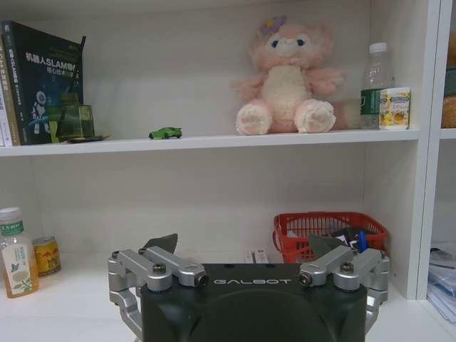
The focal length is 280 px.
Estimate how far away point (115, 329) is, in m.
0.511
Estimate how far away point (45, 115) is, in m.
0.661
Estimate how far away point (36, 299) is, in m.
0.629
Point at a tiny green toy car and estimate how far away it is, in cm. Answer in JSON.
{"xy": [165, 132], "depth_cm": 59.8}
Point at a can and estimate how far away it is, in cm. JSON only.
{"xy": [46, 255], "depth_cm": 71.6}
